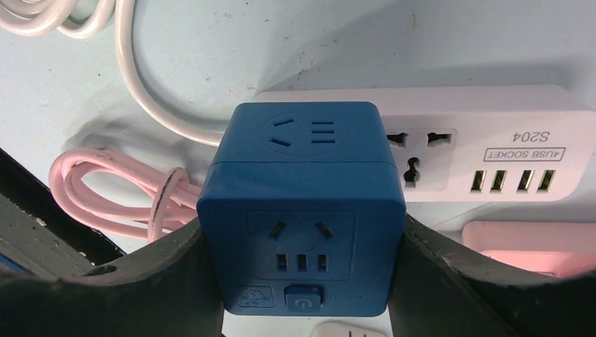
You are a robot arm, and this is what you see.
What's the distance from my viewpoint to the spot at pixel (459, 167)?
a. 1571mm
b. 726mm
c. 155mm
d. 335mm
c

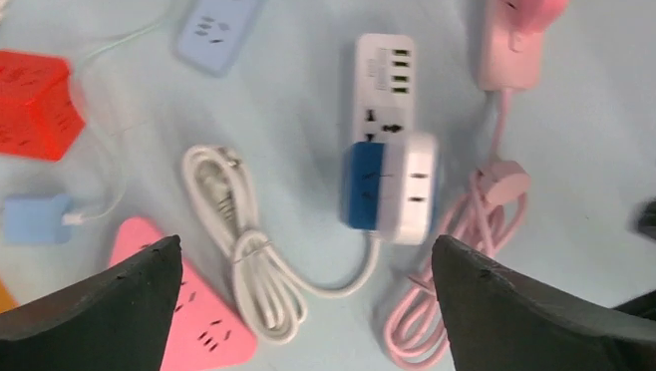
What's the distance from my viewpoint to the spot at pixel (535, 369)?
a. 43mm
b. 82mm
b

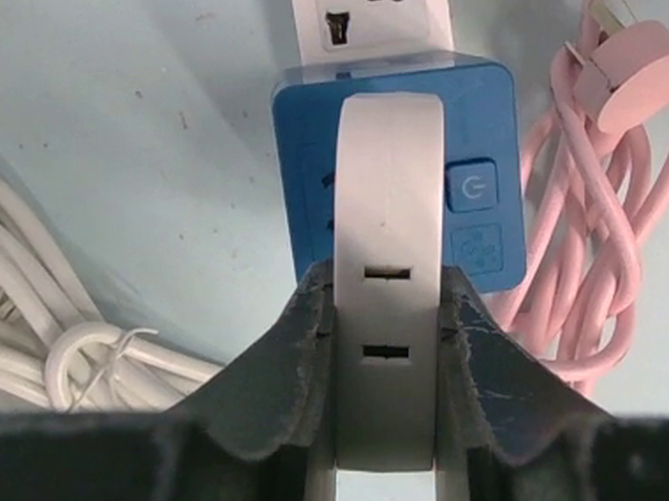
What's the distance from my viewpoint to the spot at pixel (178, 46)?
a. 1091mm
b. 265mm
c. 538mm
b

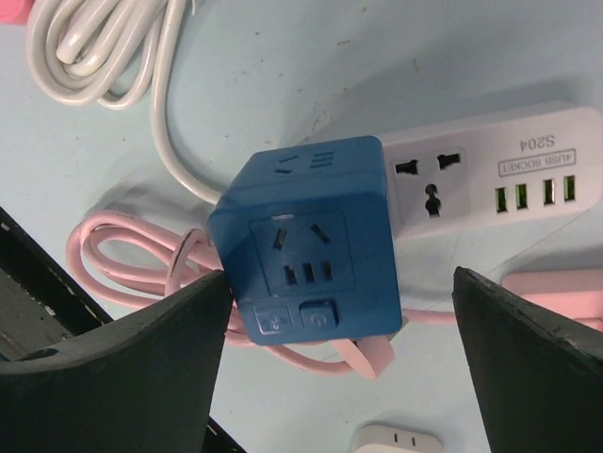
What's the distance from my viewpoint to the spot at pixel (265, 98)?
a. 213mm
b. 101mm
a

